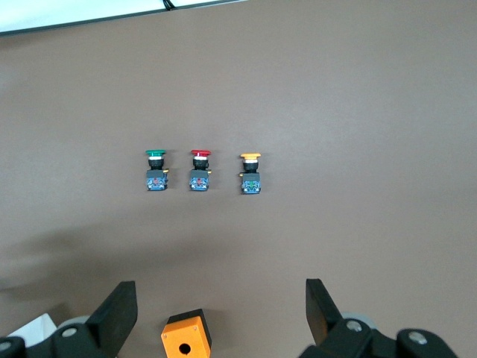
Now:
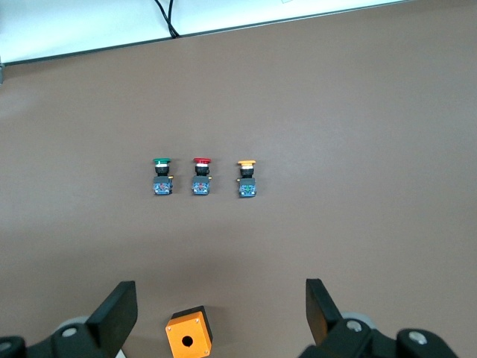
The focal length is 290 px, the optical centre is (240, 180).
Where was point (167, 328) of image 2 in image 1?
[163, 335]
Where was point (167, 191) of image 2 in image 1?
[161, 186]
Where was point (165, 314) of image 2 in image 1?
[161, 317]
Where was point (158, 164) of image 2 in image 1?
[151, 156]
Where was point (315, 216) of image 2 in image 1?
[325, 215]
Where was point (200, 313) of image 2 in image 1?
[198, 319]
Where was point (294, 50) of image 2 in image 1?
[307, 27]
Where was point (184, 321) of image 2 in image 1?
[181, 328]
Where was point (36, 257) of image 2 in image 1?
[19, 256]
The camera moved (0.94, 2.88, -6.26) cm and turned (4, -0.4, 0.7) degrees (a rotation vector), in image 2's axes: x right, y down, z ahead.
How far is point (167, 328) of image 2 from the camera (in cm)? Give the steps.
In image 1: (163, 335)
Lens distortion: small
With the camera's turn undone = (163, 335) rotated by (-4, 0.4, -0.7) degrees = (164, 363)
Parallax in y = 363 - 328 = 35 px
Pixels from centre = 363 - 180 = 183 px
Depth = (focal length * move down - pixels from centre * move ahead) / parallax = (290 * 2.88 - 183 * (-6.26)) / 35 = (835.2 - (-1145.58)) / 35 = 1980.78 / 35 = 56.6 cm
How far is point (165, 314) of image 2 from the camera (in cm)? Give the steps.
In image 1: (161, 317)
Lens distortion: small
With the camera's turn undone = (161, 317) rotated by (-4, 0.4, -0.7) degrees = (162, 343)
Parallax in y = 343 - 314 = 29 px
Pixels from centre = 343 - 180 = 163 px
Depth = (focal length * move down - pixels from centre * move ahead) / parallax = (290 * 2.88 - 163 * (-6.26)) / 29 = (835.2 - (-1020.38)) / 29 = 1855.58 / 29 = 64.0 cm
